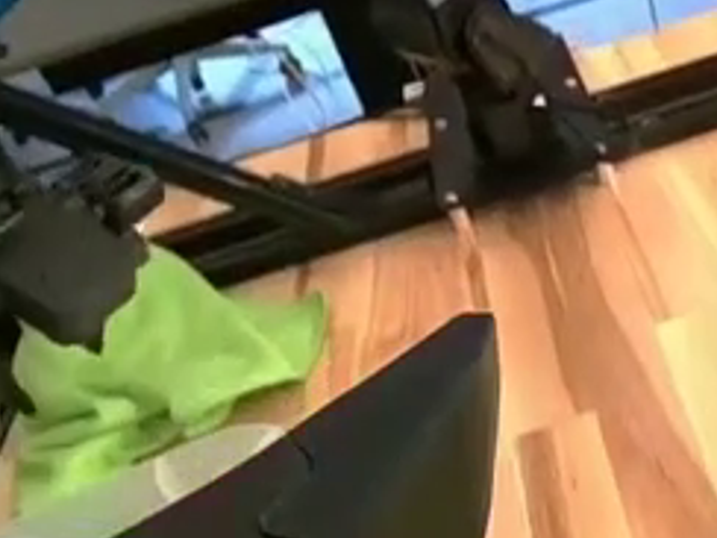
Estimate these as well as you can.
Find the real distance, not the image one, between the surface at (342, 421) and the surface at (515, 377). 461 mm
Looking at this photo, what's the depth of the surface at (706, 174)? 597 mm
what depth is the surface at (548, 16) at 2703 mm
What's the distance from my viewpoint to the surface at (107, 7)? 1143 mm
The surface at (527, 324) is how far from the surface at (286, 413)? 147 mm
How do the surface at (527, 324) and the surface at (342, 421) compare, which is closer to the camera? the surface at (342, 421)
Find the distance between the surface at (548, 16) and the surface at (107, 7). 1817 mm
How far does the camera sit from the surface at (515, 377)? 529 mm
